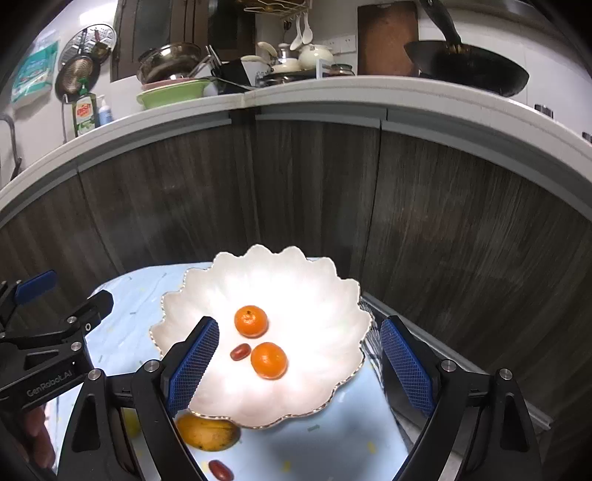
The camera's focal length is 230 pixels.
Is the white bowl @ column 281, row 407 out past 9 cm from the camera?
Yes
depth from camera for point column 420, row 201
27.9 cm
Checking: how far is point column 363, row 344 from the white bowl @ column 281, row 407?
11.9 cm
